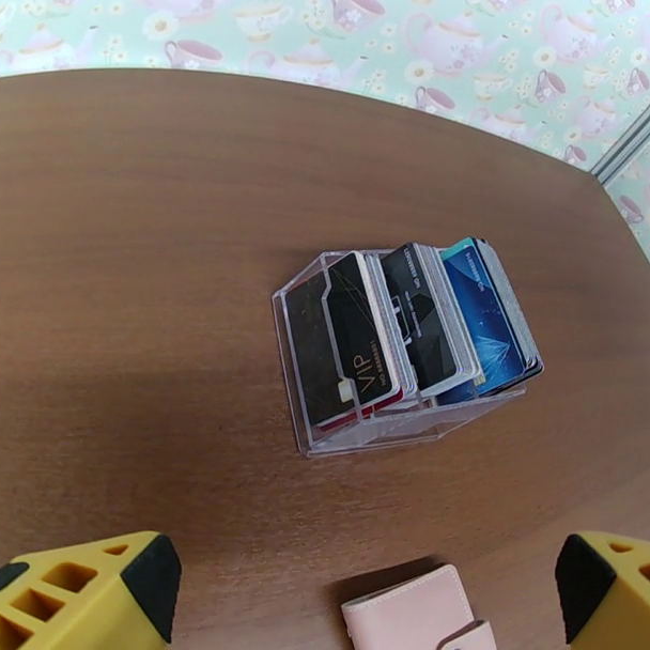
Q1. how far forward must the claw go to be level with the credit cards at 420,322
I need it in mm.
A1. 160mm

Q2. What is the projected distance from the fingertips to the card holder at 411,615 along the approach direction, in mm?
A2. 53mm

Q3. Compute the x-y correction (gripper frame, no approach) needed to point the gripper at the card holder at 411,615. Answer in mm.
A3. right: 16mm, down: 135mm

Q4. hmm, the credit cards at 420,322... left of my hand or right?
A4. right

